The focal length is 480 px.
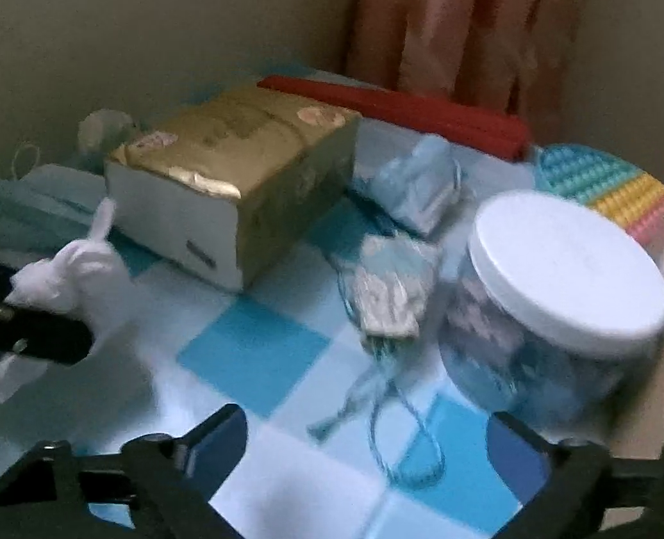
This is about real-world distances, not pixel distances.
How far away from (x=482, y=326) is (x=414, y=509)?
0.263 feet

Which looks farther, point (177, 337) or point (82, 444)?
point (177, 337)

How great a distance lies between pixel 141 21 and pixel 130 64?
3.9cm

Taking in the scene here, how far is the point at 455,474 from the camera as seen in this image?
178 millimetres

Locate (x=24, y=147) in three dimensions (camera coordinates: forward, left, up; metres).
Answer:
(0.299, 0.234, 0.096)

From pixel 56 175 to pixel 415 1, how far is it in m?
0.45

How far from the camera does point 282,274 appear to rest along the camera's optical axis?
26.0cm

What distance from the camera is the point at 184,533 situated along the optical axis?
0.06 metres

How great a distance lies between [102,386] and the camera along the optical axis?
190mm

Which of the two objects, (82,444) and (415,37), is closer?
(82,444)

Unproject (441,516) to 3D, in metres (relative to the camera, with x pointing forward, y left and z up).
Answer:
(0.163, -0.041, -0.095)

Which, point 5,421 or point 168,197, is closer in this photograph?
point 5,421

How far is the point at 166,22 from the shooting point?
367 millimetres

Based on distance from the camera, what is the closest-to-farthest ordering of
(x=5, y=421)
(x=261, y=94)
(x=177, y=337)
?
(x=5, y=421) → (x=177, y=337) → (x=261, y=94)

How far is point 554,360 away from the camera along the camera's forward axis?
0.17 m

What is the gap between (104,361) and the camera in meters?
0.20

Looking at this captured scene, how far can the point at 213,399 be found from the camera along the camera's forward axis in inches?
7.65

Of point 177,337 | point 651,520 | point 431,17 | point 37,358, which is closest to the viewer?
point 651,520

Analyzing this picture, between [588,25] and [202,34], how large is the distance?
872mm

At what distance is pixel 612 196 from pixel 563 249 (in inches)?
9.88

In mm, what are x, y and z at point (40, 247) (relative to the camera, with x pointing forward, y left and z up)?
(249, 175, 16)

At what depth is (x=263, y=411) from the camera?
0.19 m

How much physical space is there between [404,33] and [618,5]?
61.1 cm
